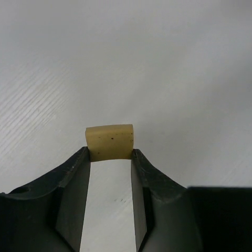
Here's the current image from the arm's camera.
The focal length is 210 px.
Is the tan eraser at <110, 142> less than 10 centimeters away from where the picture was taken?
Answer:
no
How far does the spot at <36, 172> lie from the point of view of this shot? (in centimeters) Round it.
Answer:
23 centimeters
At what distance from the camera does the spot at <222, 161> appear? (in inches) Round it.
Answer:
10 inches
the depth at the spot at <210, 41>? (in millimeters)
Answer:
260 millimeters
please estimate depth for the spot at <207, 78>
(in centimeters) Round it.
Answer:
26 centimeters
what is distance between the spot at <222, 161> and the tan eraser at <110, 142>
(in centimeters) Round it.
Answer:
19 centimeters
